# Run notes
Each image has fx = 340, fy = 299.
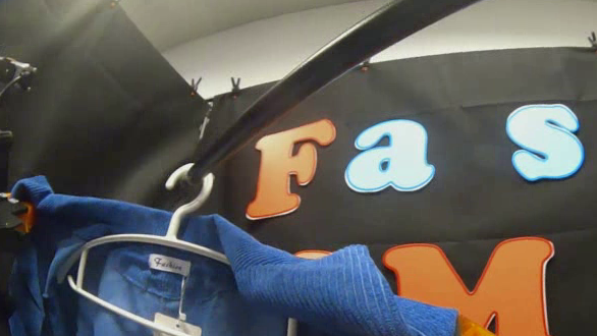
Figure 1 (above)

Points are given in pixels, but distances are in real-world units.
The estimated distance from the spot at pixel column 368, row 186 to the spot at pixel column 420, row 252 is twenty-three centimetres.
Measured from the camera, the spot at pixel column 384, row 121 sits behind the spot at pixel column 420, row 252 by twenty-four centimetres.
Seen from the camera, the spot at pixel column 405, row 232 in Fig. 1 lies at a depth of sixty-eight centimetres.
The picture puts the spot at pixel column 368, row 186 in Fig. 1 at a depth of seventy-nine centimetres.
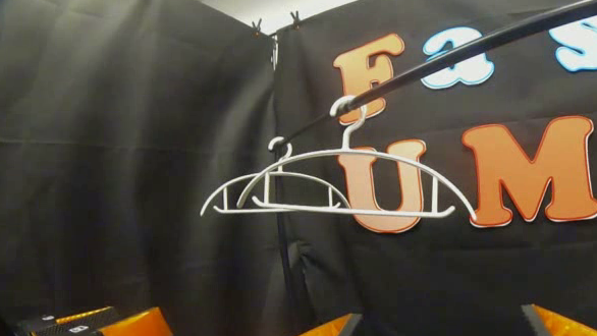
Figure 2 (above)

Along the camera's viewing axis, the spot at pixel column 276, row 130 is one hundred thirty-two centimetres out.
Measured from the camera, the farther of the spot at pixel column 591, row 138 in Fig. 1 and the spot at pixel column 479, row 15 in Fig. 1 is the spot at pixel column 479, row 15 in Fig. 1.
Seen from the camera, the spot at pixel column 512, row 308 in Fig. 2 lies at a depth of sixty-eight centimetres.
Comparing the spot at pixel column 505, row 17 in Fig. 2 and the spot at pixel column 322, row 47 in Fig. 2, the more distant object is the spot at pixel column 322, row 47 in Fig. 2.
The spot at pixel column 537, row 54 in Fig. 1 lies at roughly seventy-seven centimetres from the camera.
